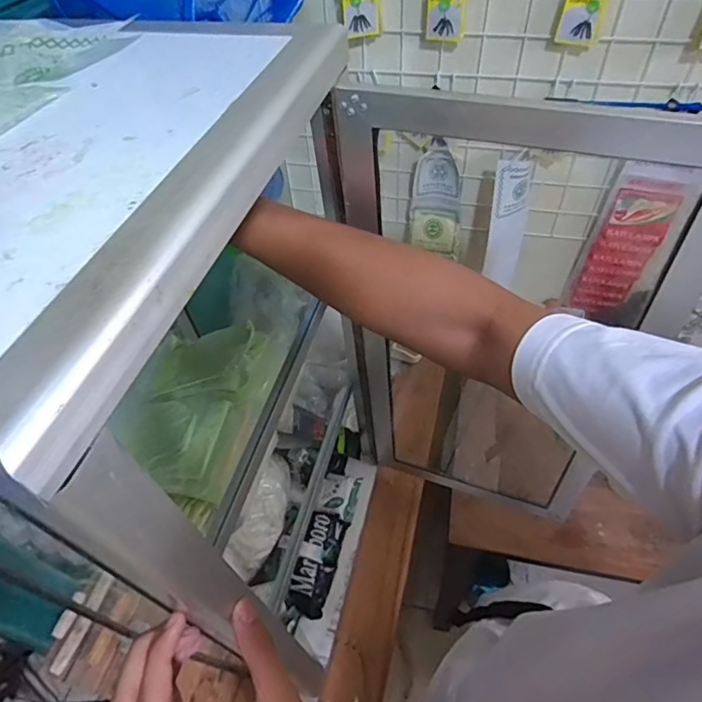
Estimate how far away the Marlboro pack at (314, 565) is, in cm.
70.2
